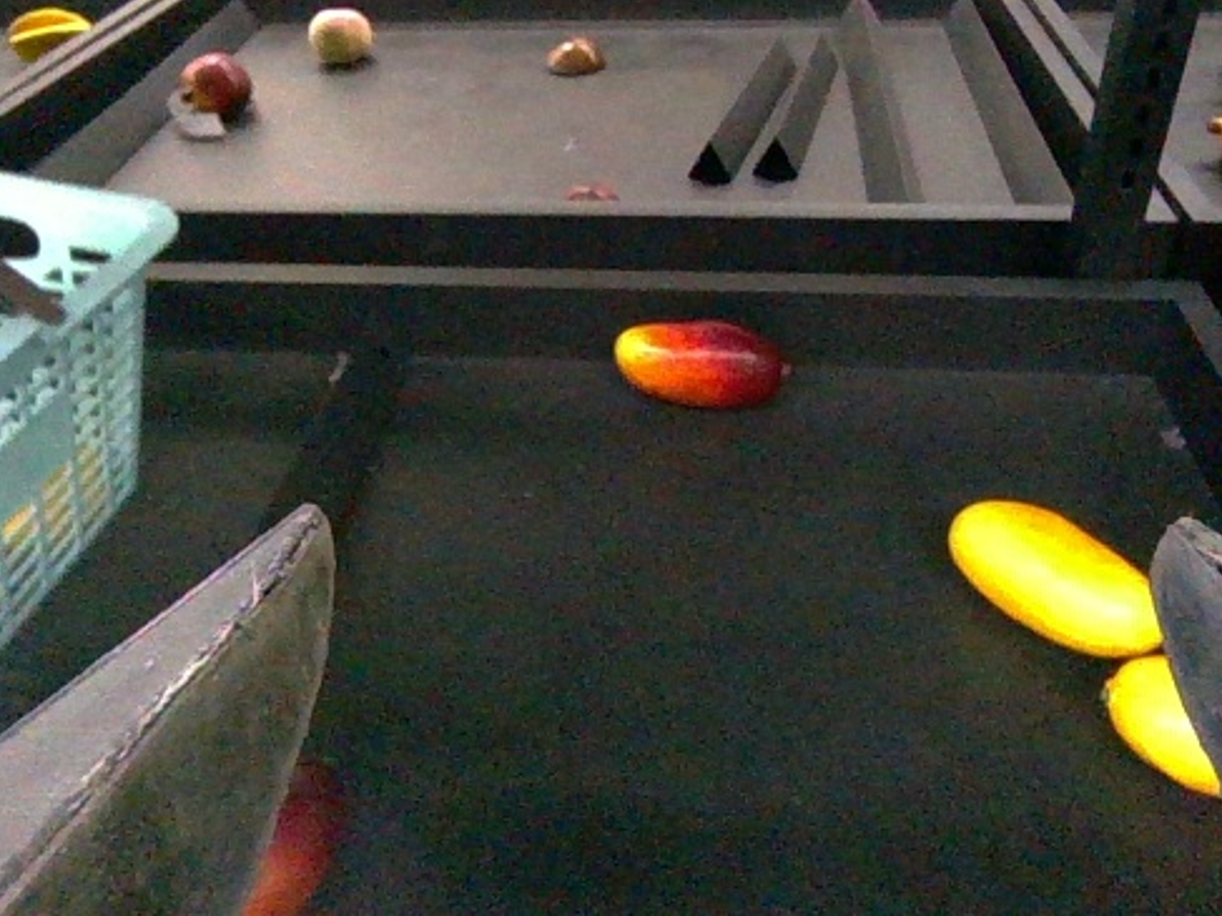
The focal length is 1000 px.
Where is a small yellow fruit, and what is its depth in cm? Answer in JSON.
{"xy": [1025, 558], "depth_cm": 57.2}
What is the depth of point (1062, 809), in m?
0.493
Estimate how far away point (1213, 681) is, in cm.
9.0
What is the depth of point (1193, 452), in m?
0.705
